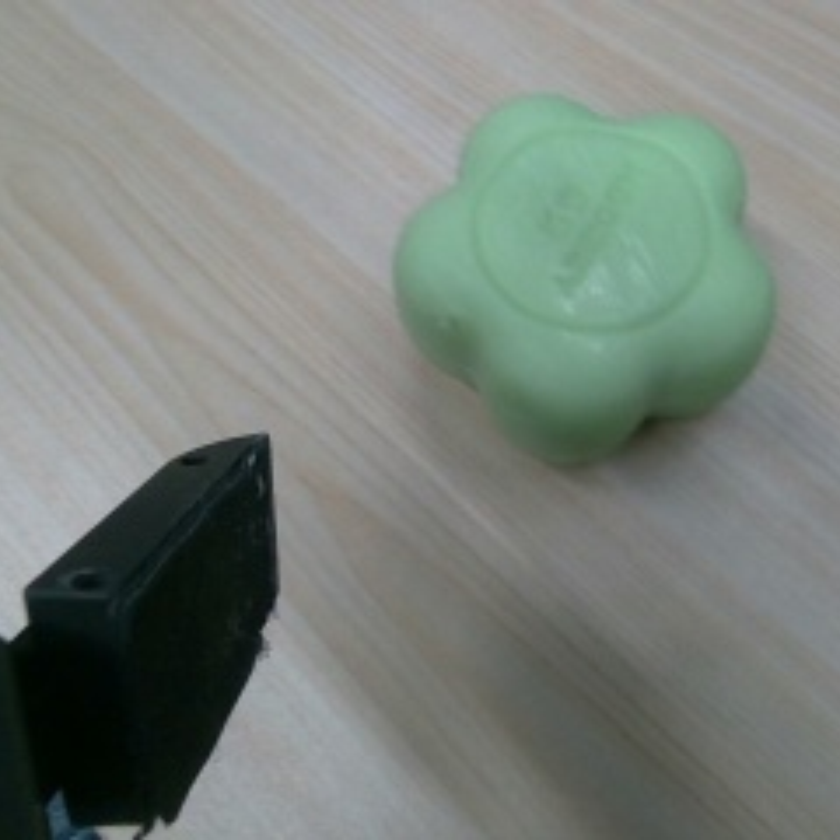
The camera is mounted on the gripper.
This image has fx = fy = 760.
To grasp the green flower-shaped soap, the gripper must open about 6.2 cm.
